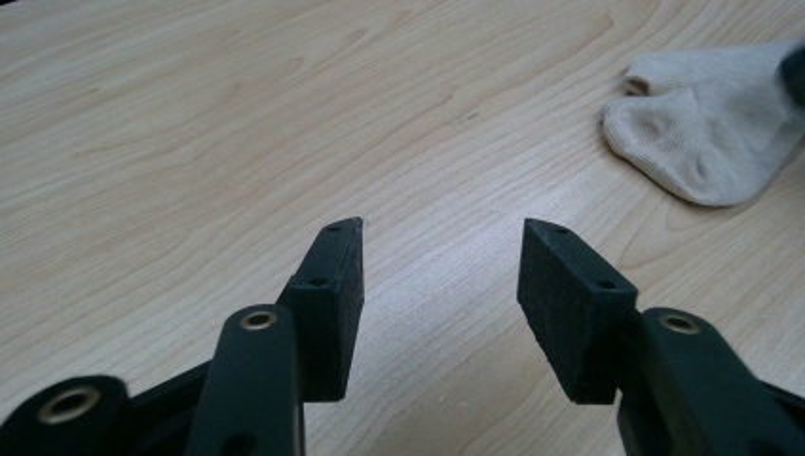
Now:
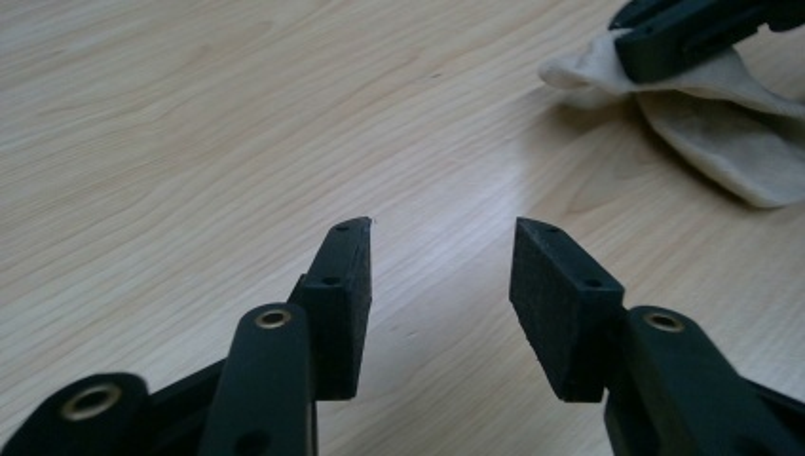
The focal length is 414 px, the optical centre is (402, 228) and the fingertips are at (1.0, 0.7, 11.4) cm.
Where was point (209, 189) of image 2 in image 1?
[244, 237]
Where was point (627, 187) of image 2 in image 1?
[681, 239]
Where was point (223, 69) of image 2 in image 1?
[255, 108]
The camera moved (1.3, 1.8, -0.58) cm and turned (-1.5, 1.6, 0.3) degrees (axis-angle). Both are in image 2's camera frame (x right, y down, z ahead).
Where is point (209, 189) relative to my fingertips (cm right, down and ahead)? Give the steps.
In image 1: (244, 237)
Lens distortion: small
Corrected for the turn = (244, 237) rotated by (1.5, -1.6, -0.3) degrees = (231, 227)
Shift in y = 227 - 189 = 38 px
Pixels from centre = 227 - 228 = -1 px
Depth = (focal length * move down - pixels from centre * move ahead) / shift = (414 * 1.8 - (-1) * (-0.58)) / 38 = (745.2 - 0.58) / 38 = 744.62 / 38 = 19.6 cm
Right of the camera = (x - centre x) * depth / focal length = (209 - 402) * 19.6 / 414 = -9.1 cm
Down from the camera = (y - centre y) * depth / focal length = (189 - 228) * 19.6 / 414 = -1.8 cm
Offset = (right, down, depth) - fingertips = (-9.1, -1.8, 19.6) - (1.0, 0.7, 11.4) = (-10.1, -2.5, 8.2) cm
If I closed now, would that point be between the fingertips? no
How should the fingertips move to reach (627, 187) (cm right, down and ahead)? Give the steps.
In image 1: (681, 239)
Lens distortion: small
Corrected for the turn = (681, 239) rotated by (1.5, -1.6, -0.3) degrees = (664, 227)
Shift in y = 227 - 187 = 40 px
Pixels from centre = 227 - 228 = -1 px
Depth = (focal length * move down - pixels from centre * move ahead) / shift = (414 * 1.8 - (-1) * (-0.58)) / 40 = (745.2 - 0.58) / 40 = 744.62 / 40 = 18.6 cm
Right of the camera = (x - centre x) * depth / focal length = (627 - 402) * 18.6 / 414 = 10.1 cm
Down from the camera = (y - centre y) * depth / focal length = (187 - 228) * 18.6 / 414 = -1.8 cm
Offset = (right, down, depth) - fingertips = (10.1, -1.8, 18.6) - (1.0, 0.7, 11.4) = (9.1, -2.5, 7.2) cm
If I closed now, would that point be between the fingertips? no
